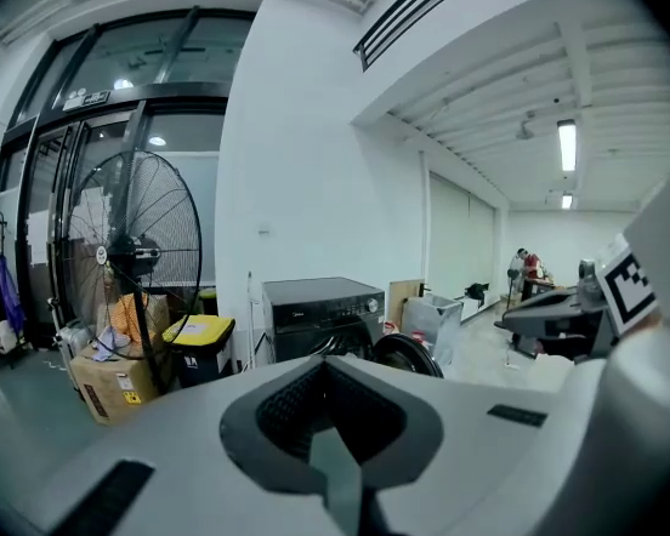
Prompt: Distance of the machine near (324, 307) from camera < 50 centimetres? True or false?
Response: false

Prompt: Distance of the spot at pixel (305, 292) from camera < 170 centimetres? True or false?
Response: true

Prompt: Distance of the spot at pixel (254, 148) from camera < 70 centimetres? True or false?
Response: false

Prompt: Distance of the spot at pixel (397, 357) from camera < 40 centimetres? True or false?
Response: false

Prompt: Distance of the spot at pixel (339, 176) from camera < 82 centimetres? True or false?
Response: false

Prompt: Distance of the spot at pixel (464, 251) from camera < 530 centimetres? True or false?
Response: true

